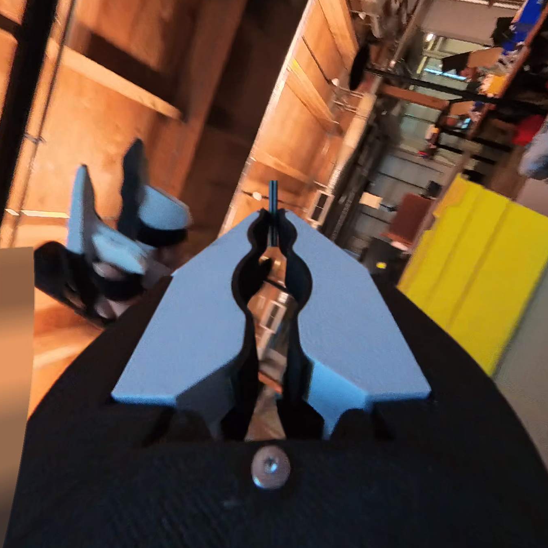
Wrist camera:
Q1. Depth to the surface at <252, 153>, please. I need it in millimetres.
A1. approximately 2881 mm

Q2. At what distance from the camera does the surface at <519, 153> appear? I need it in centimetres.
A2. approximately 449.3 cm

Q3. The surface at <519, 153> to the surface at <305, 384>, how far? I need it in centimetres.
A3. approximately 592.2 cm

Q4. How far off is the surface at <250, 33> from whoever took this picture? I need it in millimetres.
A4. approximately 2739 mm

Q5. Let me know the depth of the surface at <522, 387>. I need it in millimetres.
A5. approximately 258 mm

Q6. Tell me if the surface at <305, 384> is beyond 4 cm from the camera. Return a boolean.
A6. true

